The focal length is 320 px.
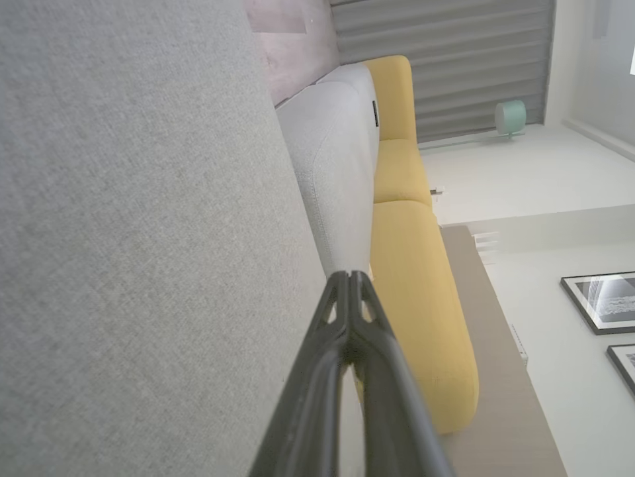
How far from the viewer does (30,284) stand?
4.65 inches

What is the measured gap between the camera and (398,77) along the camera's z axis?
2.69 m

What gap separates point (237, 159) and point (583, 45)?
13.406ft

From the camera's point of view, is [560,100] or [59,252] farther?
[560,100]

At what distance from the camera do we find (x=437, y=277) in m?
1.16

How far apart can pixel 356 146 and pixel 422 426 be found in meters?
1.10

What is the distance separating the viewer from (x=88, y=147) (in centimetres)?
14.5

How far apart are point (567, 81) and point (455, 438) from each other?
3.72 meters

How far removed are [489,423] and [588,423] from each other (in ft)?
1.59

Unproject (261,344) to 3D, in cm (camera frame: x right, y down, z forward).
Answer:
(-4.4, 8.4, 25.7)

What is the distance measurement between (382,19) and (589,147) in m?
2.29

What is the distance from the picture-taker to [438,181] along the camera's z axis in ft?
8.72

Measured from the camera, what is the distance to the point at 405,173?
2069 millimetres

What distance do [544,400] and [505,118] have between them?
280.2 cm

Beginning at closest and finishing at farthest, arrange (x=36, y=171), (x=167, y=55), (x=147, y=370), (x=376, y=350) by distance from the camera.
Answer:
(x=376, y=350)
(x=36, y=171)
(x=147, y=370)
(x=167, y=55)

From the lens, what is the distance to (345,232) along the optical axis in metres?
0.79

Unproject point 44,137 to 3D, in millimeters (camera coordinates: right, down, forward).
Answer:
(-103, -38, 128)

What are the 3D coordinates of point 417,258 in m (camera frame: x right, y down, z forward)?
(0.406, 0.079, 1.287)

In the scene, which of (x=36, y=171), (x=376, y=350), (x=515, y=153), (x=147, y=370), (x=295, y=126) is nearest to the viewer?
(x=376, y=350)

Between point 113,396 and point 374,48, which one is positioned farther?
point 374,48

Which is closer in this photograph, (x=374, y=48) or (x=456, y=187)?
(x=456, y=187)

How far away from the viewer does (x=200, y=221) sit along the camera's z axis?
0.21 m

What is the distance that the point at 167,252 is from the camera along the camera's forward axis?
17.9 centimetres
